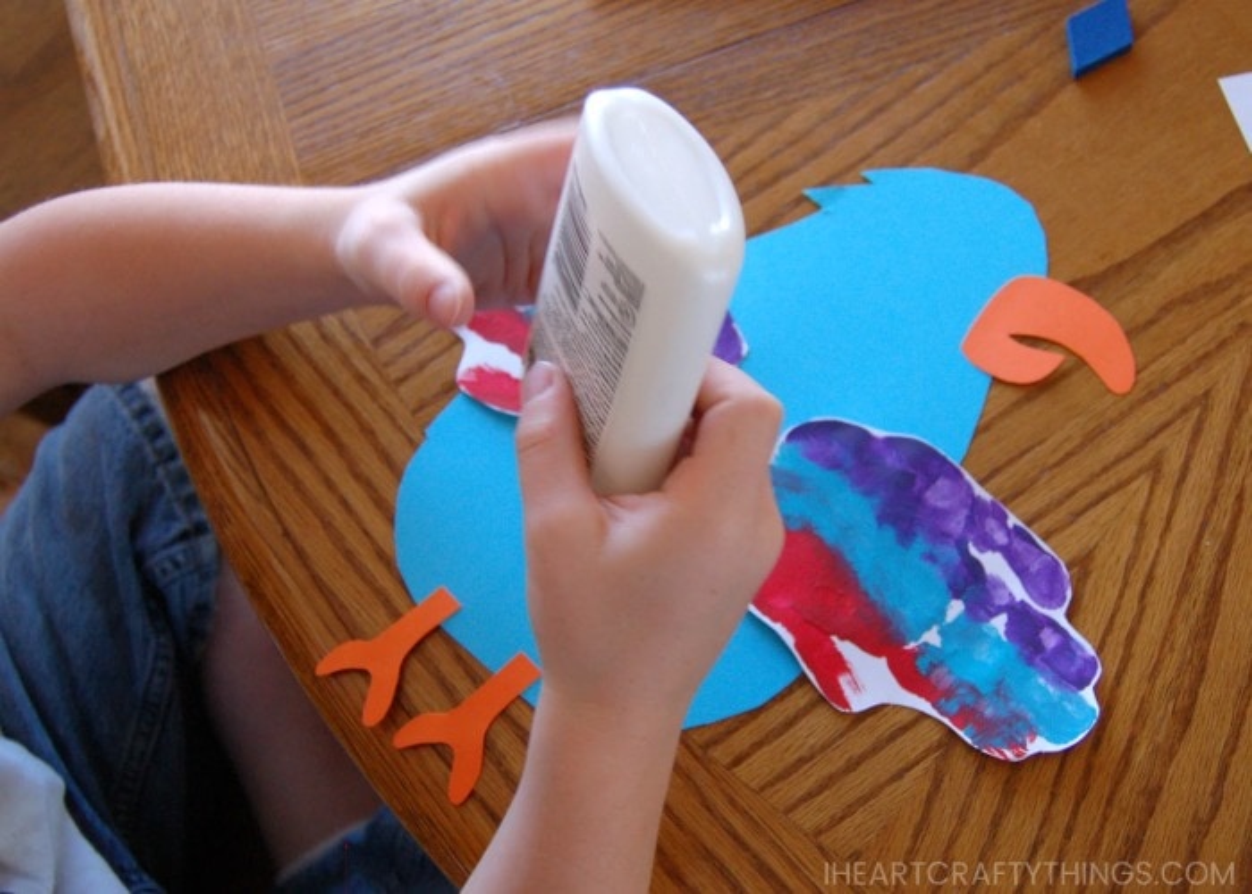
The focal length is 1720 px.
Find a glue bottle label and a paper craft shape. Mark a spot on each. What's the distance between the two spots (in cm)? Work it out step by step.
Glue bottle label: at (589, 310), depth ≈ 48.0 cm
Paper craft shape: at (809, 345), depth ≈ 65.1 cm
Difference in the image plane ≈ 8.0 cm
Depth difference = 65.1 - 48.0 = 17.1 cm
Total distance = √(difference in the image plane² + depth difference²) = √(8.0² + 17.1²) = 18.9 cm
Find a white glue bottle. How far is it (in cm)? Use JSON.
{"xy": [637, 281], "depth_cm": 45.2}
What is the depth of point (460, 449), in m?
0.622
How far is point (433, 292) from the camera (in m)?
0.530
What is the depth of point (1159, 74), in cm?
70.2
